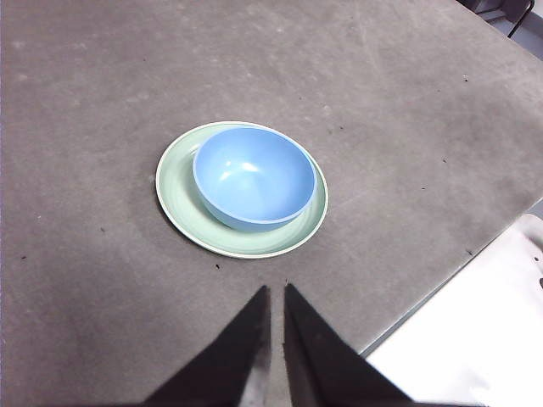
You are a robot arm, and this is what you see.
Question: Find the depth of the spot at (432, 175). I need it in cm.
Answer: About 56.4 centimetres

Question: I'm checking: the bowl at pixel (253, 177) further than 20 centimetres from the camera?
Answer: Yep

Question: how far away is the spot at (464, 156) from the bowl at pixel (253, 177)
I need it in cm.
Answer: About 35.2 centimetres

